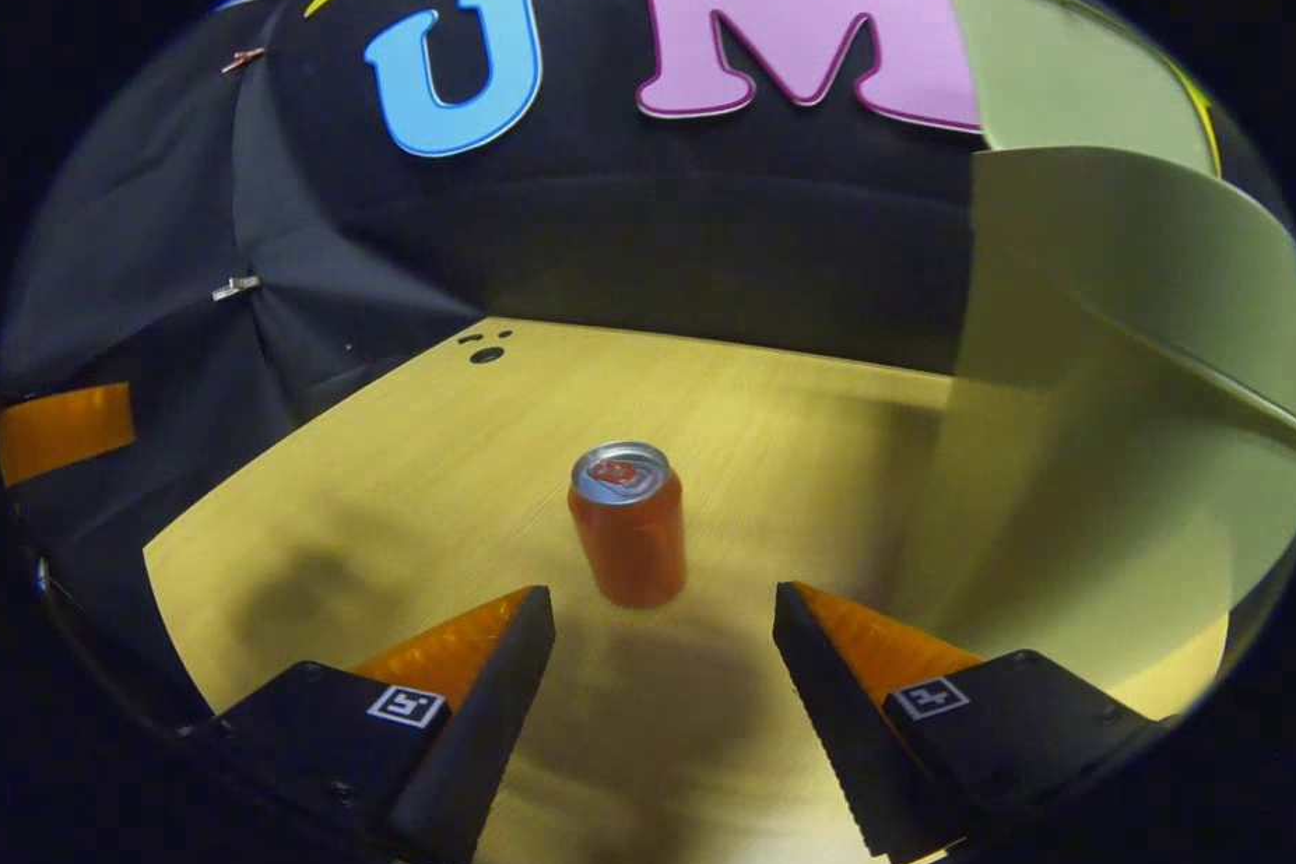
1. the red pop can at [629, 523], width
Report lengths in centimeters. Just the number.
5.5
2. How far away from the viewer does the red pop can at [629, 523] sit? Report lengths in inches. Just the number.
8.5
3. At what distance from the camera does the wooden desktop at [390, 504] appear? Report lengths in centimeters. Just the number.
37.1
